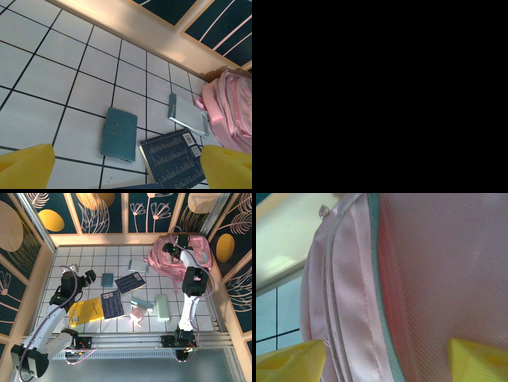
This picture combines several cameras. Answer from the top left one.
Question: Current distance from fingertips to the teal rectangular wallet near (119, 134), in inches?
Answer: My estimate: 9.5 in.

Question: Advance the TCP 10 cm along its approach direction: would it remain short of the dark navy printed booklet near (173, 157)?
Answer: Yes

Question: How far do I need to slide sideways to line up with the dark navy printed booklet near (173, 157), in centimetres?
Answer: From here, 11.3 cm right.

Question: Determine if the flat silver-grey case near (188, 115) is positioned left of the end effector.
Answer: No

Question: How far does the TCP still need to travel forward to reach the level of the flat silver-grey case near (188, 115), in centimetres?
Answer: Roughly 33.2 cm.

